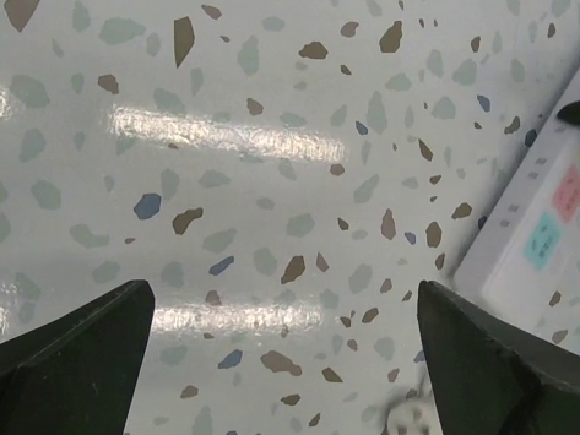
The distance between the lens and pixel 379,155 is 31.4 cm.
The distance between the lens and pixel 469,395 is 10.1 cm.
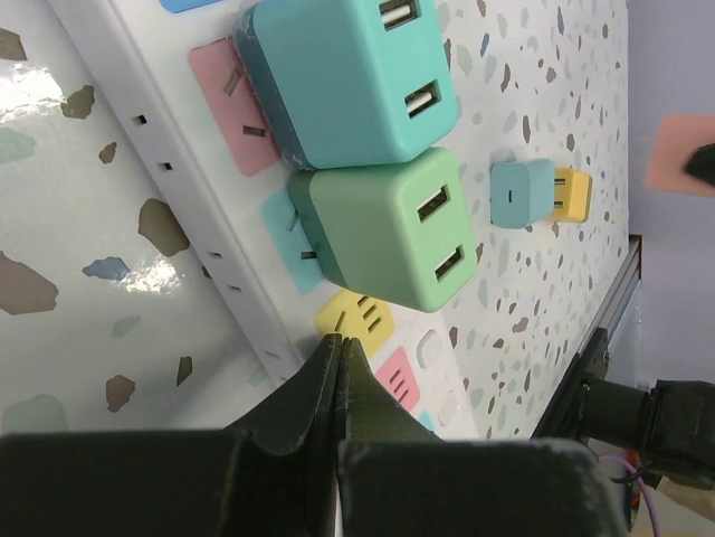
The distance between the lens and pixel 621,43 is 47.3 cm.
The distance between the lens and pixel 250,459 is 3.9 cm.
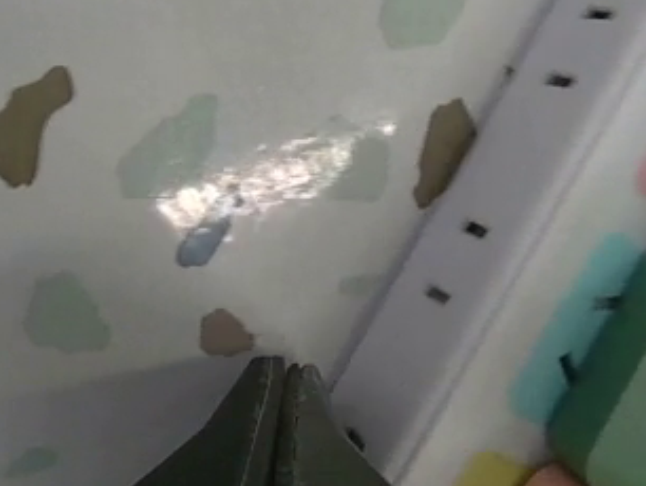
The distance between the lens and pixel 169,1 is 12.7 cm.
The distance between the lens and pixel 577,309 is 13.7 cm.
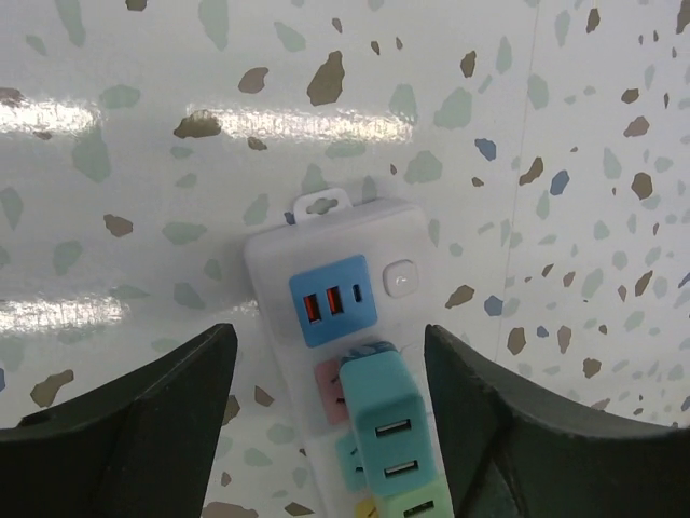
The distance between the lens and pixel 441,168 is 21.5 cm.
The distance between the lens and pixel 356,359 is 17.1 cm.
